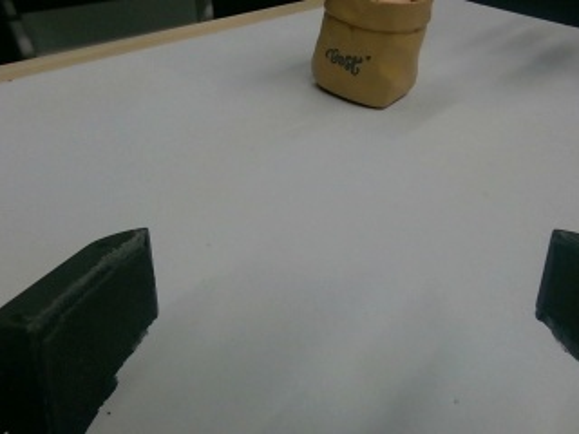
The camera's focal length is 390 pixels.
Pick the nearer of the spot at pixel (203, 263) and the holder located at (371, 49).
spot at pixel (203, 263)

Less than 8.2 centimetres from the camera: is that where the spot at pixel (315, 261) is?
No.

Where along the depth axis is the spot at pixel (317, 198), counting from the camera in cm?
22.3

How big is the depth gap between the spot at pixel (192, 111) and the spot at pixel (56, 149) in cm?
4.5

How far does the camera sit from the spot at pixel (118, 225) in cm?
20.3

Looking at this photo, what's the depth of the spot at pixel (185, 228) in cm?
20.2

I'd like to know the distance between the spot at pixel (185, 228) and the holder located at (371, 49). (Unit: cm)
18.2

